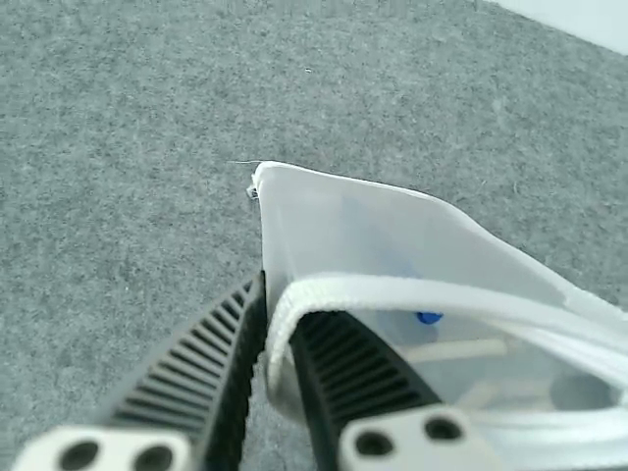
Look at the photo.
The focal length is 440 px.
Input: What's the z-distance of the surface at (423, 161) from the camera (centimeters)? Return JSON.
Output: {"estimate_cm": 37.6}
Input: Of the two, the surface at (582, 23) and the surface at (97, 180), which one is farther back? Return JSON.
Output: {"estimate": "surface at (582, 23)"}
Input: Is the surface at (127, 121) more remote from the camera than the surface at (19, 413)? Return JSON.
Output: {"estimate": true}
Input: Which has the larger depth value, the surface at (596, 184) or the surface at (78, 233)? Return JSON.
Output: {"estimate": "surface at (596, 184)"}
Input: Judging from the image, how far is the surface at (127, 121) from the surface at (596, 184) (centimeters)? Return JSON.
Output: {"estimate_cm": 40.0}
